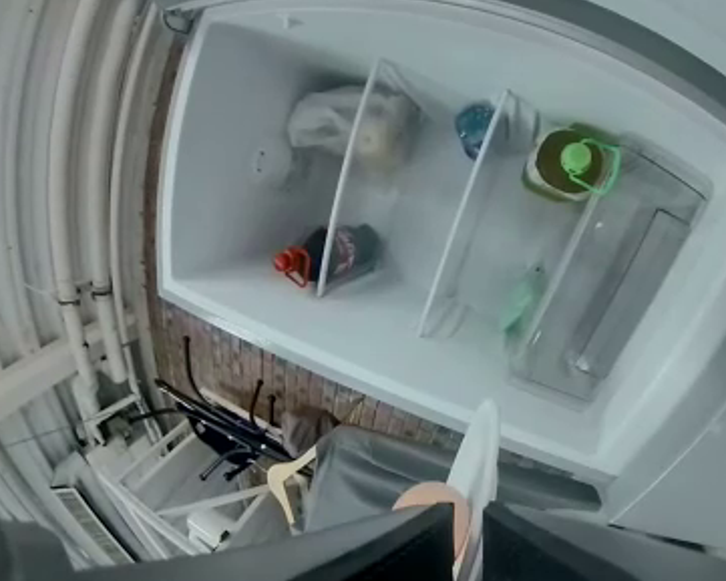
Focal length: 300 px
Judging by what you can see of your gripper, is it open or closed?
Hard to tell from this view
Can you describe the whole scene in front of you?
I'm looking into an open white fridge, seen tilted on its side, with a few bottles and bags on its glass shelves and a clear drawer at one end. Outside it are a wood-look floor, pale pipes along a wall, and a clutter of things including a wooden hanger and black rods. Parts of a gripper show at the bottom edge of the view.
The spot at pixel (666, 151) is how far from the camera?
~257 millimeters
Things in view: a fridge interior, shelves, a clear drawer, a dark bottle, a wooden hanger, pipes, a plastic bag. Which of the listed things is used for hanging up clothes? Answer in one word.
Hanger
